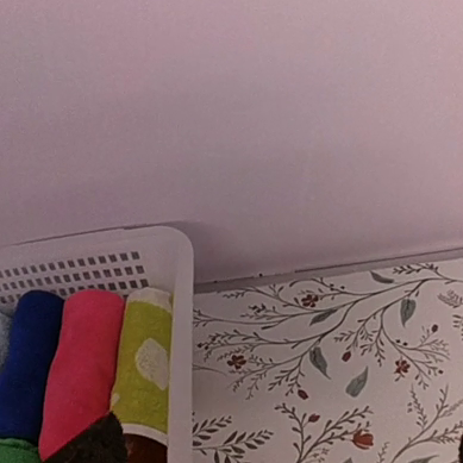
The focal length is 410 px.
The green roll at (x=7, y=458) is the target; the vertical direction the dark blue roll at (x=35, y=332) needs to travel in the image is down.
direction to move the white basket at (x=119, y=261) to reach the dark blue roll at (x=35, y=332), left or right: left
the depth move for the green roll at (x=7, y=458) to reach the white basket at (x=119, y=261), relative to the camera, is farther
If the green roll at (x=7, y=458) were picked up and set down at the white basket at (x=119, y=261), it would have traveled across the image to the right.
